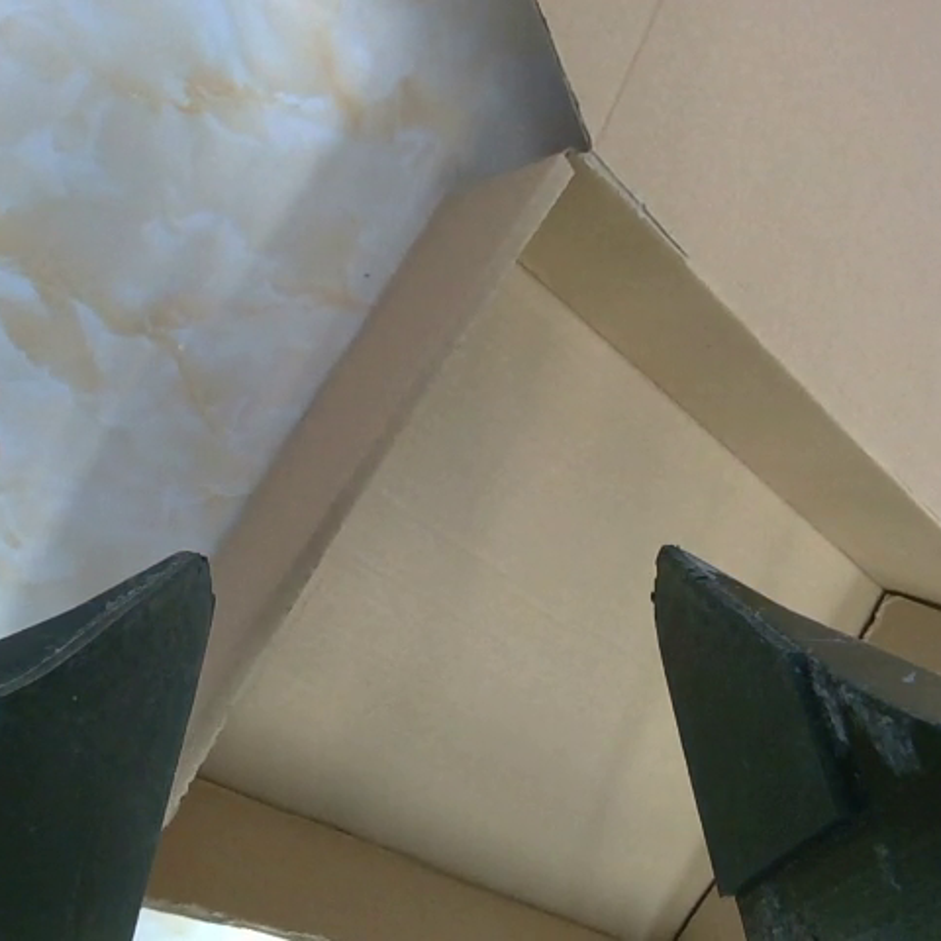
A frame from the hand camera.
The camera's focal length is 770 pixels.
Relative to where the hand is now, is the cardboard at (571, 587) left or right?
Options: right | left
right
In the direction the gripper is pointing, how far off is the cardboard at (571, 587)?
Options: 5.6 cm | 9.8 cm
5.6 cm
